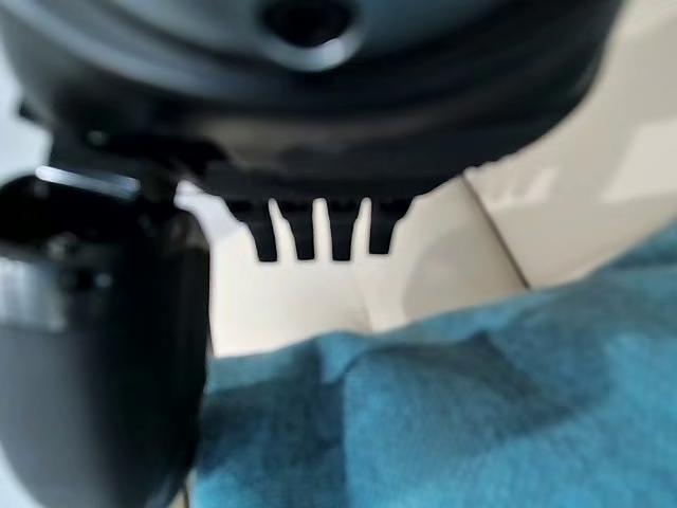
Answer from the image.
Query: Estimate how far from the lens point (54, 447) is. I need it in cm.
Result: About 6.5 cm.
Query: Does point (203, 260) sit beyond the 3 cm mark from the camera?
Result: yes
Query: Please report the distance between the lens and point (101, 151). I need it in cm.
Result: Point (101, 151) sits about 5.8 cm away.
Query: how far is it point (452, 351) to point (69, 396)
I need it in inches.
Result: My estimate is 3.6 in.
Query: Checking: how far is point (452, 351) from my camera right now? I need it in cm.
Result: 9.5 cm, roughly.
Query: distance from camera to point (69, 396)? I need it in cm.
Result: 6.0 cm or so.
